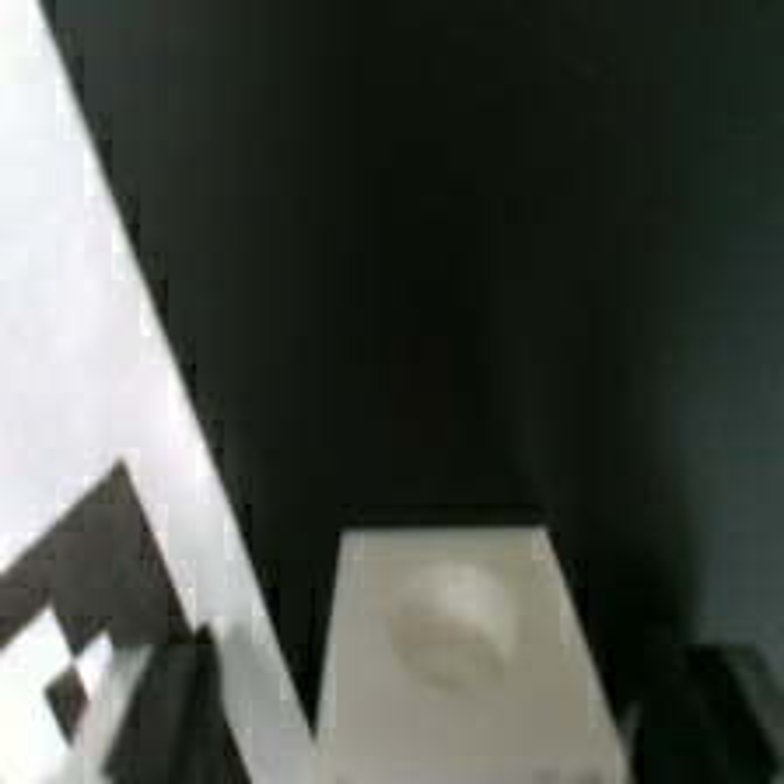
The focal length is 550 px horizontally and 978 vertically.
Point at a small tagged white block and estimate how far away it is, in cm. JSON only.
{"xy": [414, 705], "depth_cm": 5.9}
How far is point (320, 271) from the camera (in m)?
0.077
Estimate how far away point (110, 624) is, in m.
0.085
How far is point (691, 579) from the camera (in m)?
0.084
